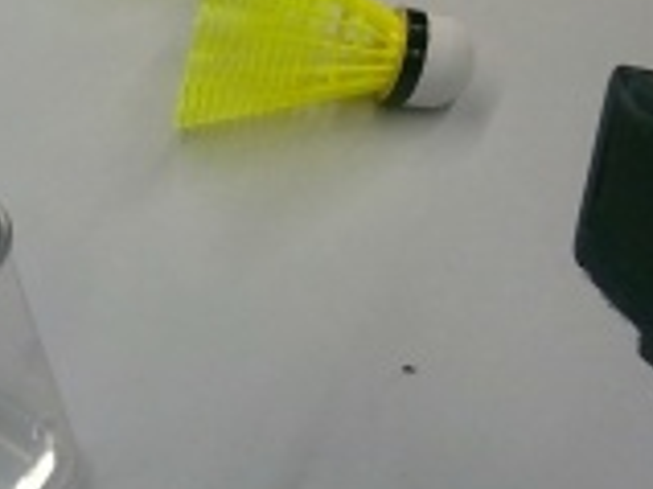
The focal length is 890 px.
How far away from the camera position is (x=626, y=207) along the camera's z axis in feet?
0.320

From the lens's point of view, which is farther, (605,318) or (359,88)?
(359,88)

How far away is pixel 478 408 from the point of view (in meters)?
0.203

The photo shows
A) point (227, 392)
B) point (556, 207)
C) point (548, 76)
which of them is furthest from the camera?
point (548, 76)

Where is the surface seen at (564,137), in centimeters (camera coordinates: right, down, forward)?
(6.3, -3.0, 25.6)

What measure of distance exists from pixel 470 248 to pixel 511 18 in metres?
0.097

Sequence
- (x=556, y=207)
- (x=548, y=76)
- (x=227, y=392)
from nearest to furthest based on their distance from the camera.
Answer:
(x=227, y=392), (x=556, y=207), (x=548, y=76)

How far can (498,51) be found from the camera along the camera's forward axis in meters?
0.281

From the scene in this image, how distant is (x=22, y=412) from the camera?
159 millimetres

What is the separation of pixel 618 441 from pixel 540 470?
0.018 m

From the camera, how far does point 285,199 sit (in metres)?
0.240

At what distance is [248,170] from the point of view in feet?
0.812

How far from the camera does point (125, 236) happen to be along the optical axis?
23.2 centimetres

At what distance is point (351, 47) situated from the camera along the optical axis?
0.806 ft

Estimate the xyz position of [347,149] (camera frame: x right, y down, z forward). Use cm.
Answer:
(0.5, -2.7, 25.2)

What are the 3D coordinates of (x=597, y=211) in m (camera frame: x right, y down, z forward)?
(0.028, -0.004, 0.101)

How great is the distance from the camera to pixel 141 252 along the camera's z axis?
0.746ft

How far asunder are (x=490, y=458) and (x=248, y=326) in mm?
59

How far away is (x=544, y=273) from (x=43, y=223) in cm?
12.7

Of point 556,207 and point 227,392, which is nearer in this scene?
point 227,392

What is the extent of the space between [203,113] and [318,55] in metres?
0.035

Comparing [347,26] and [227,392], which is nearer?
[227,392]

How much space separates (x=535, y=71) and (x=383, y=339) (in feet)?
0.348
